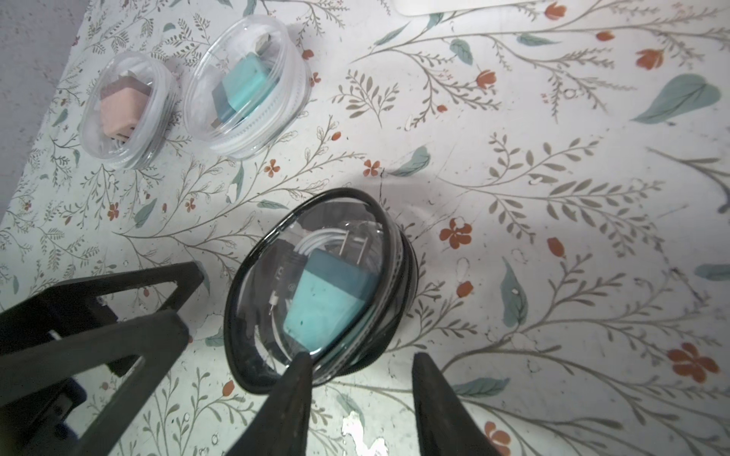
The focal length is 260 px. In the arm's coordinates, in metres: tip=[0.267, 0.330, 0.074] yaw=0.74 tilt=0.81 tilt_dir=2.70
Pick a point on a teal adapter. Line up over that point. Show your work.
Teal adapter: at (245, 86)
Spot straight below the gripper: (399, 345)
Gap right in the picture ≈ -0.094 m
Gap up in the picture ≈ 0.158 m
Picture right, in the arm's axes = (cos(yaw), sin(yaw)) = (cos(0.74), sin(0.74)) = (0.738, 0.674)
Picture up, in the arm's axes = (-sin(yaw), cos(yaw)) = (-0.674, 0.738)
Move = gap right × picture right + gap up × picture up = -0.094 × (0.738, 0.674) + 0.158 × (-0.674, 0.738) = (-0.176, 0.053) m
Target = tip + move = (0.267, 0.330) + (-0.176, 0.053) = (0.091, 0.383) m
Length of the move = √((-0.176)² + 0.053²) = 0.184 m
Already lined up (within 0.02 m)? 0.184 ≥ 0.02, so no
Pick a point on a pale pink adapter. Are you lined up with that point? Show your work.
Pale pink adapter: at (121, 108)
Spot straight below the gripper: (399, 345)
Gap right in the picture ≈ -0.249 m
Gap up in the picture ≈ 0.184 m
Picture right, in the arm's axes = (cos(yaw), sin(yaw)) = (cos(0.74), sin(0.74)) = (0.738, 0.674)
Picture up, in the arm's axes = (-sin(yaw), cos(yaw)) = (-0.674, 0.738)
Move = gap right × picture right + gap up × picture up = -0.249 × (0.738, 0.674) + 0.184 × (-0.674, 0.738) = (-0.308, -0.032) m
Target = tip + move = (0.267, 0.330) + (-0.308, -0.032) = (-0.041, 0.298) m
Length of the move = √((-0.308)² + (-0.032)²) = 0.310 m
Lined up (within 0.02 m)? 0.310 ≥ 0.02, so no
